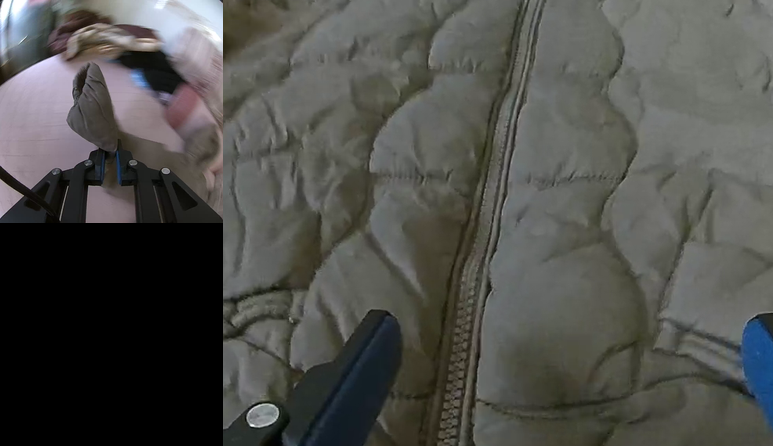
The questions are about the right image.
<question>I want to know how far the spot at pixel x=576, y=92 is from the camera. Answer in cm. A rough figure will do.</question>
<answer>24 cm</answer>
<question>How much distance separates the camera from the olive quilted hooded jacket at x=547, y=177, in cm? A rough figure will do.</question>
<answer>20 cm</answer>
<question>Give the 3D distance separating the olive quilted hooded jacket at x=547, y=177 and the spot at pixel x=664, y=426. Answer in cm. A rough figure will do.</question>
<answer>11 cm</answer>
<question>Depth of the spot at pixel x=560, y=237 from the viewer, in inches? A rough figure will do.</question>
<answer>7 in</answer>
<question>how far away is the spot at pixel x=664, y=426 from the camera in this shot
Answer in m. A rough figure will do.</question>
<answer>0.12 m</answer>
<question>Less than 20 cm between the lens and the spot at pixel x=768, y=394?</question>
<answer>Yes</answer>
